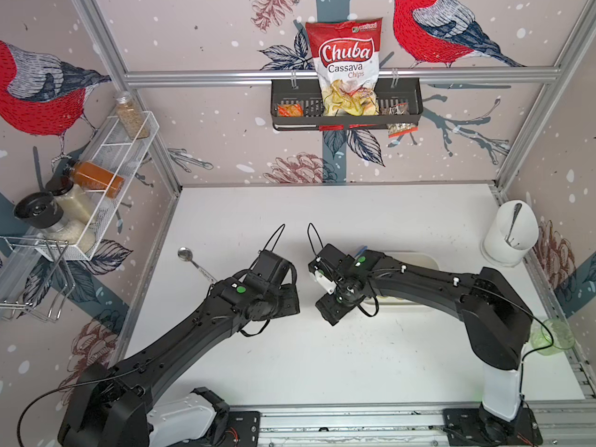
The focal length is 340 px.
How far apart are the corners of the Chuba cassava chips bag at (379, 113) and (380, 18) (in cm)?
21.7
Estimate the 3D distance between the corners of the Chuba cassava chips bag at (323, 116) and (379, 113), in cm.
14.5
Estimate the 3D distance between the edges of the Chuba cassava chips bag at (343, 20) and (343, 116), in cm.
22.0
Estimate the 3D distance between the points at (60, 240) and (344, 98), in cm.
68.4
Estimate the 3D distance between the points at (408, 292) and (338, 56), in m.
0.574
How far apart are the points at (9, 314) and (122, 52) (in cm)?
66.8
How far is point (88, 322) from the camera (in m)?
0.830
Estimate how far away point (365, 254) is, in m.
0.675
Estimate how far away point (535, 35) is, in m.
0.891
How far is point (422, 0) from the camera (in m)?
0.833
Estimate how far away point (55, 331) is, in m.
0.640
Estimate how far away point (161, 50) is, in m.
0.904
